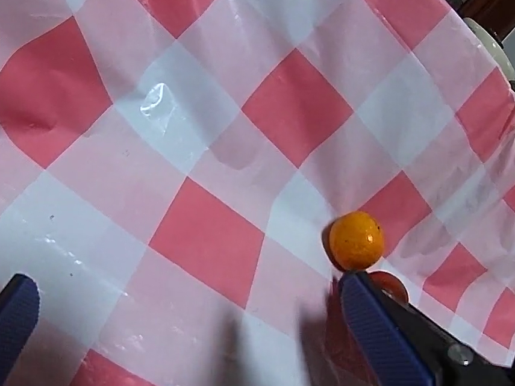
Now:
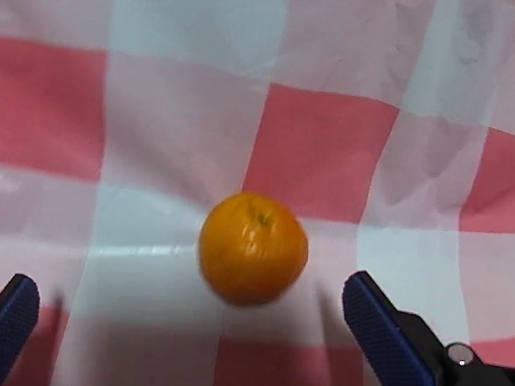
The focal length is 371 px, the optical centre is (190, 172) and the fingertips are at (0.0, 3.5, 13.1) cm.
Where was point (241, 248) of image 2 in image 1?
[365, 236]
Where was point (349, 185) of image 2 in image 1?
[391, 236]
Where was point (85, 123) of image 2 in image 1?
[312, 135]
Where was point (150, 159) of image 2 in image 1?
[329, 174]
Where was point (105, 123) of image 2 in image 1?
[321, 142]
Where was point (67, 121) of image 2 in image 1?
[302, 127]
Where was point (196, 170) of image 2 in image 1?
[345, 192]
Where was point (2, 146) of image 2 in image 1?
[258, 113]
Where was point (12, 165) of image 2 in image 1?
[257, 128]
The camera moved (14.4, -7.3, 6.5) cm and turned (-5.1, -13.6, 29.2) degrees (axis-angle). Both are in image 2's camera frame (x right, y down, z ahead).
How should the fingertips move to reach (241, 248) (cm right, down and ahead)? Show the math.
Same point in image 1: (365, 236)
Lens distortion: too large to triangulate
Depth ≈ 11.8 cm
Right of the camera = (x − centre x) × depth ÷ focal length = (241 − 190) × 11.8 ÷ 371 = 1.6 cm
Down from the camera = (y − centre y) × depth ÷ focal length = (248 − 172) × 11.8 ÷ 371 = 2.4 cm
From the fingertips = (right, down, depth) − fingertips = (1.6, 2.4, 11.8) − (0.0, 3.5, 13.1) = (1.6, -1.1, -1.3) cm
Would closing now pinch that exact spot? maybe
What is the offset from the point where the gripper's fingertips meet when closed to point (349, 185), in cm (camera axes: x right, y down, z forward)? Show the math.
Same point in image 1: (391, 236)
Lens distortion: too large to triangulate
Depth ≈ 14.6 cm
Right of the camera ≈ 6.7 cm
Down from the camera ≈ 0.5 cm
From the fingertips = (right, down, depth) − fingertips = (6.7, 0.5, 14.6) − (0.0, 3.5, 13.1) = (6.7, -3.0, 1.5) cm
Would closing now pinch that exact spot? no
